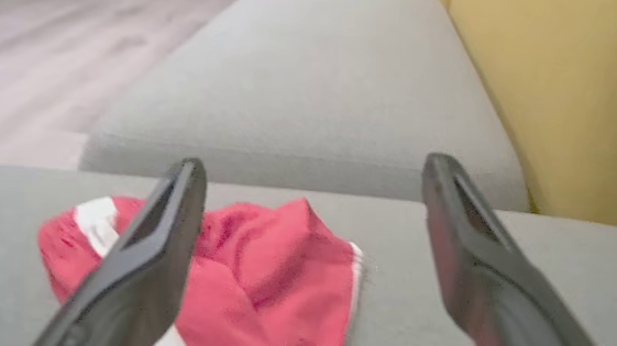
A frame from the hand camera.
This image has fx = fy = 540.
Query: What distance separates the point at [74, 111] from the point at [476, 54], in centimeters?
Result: Best guess: 108.9 cm.
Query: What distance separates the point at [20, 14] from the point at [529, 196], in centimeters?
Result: Best guess: 237.6 cm.
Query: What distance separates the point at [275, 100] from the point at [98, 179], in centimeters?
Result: Best guess: 29.9 cm.
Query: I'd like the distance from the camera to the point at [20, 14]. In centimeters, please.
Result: Depth: 235.2 cm.
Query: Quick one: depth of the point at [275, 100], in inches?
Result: I'd say 28.6 in.
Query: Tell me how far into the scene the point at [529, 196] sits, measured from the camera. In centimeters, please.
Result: Close to 74.6 cm.
